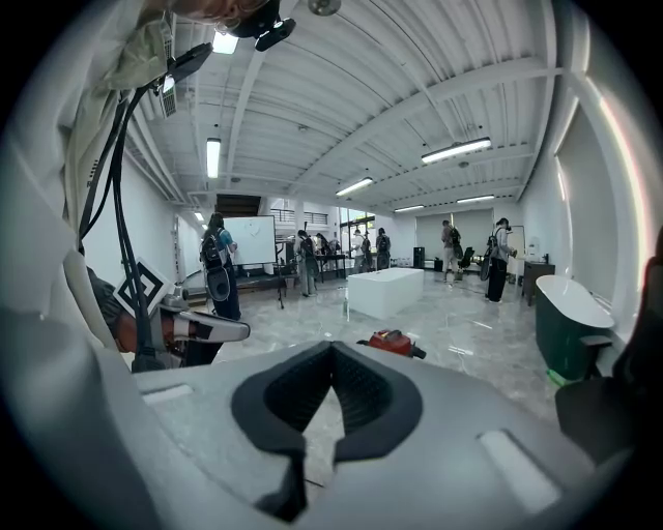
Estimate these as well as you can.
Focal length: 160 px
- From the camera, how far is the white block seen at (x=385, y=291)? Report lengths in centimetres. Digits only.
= 208.5
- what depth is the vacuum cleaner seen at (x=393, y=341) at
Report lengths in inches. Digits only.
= 35.2
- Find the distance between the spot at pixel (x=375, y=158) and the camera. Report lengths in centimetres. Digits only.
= 289.4
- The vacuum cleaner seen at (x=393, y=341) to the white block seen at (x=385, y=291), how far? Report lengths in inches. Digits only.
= 49.1
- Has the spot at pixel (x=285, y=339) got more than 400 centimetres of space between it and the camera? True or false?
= false
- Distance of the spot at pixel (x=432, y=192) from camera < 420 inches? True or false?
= true
